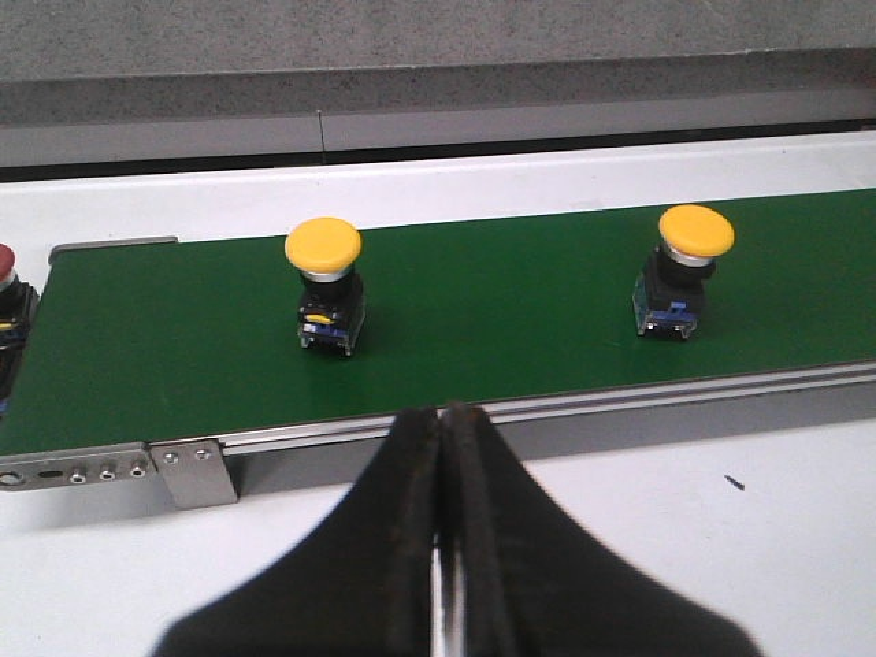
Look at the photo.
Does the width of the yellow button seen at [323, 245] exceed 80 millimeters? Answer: no
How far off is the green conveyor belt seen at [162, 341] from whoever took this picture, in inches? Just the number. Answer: 15.0
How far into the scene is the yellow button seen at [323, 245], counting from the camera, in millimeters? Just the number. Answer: 335
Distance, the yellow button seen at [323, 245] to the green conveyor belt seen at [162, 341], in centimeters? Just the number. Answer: 12.1
